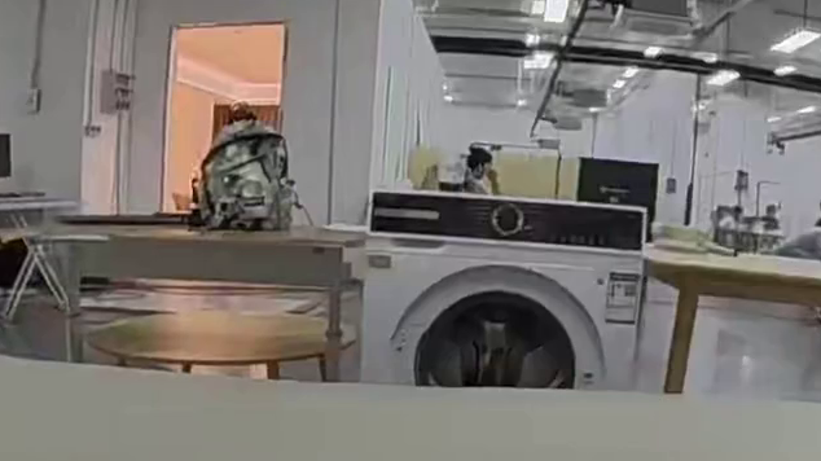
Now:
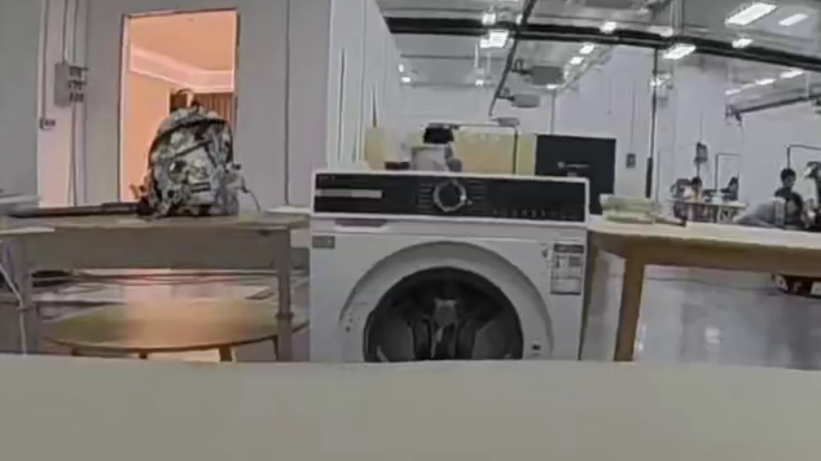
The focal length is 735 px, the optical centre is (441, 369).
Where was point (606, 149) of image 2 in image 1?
[648, 174]
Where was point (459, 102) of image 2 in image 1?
[500, 123]
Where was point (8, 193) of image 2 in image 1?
[52, 197]
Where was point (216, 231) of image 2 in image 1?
[268, 245]
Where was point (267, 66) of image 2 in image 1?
[313, 81]
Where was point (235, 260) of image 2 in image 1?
[283, 275]
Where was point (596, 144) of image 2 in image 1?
[638, 169]
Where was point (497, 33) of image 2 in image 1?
[541, 54]
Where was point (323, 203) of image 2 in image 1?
[379, 223]
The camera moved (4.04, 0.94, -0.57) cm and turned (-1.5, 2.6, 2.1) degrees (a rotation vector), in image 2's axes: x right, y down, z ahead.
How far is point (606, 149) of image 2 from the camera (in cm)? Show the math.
Match in image 1: (648, 174)
Lens distortion: too large to triangulate
Depth by eye ≈ 780.8 cm
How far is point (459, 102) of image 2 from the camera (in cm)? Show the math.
Match in image 1: (500, 123)
Lens distortion: too large to triangulate
Depth by eye ≈ 794.9 cm
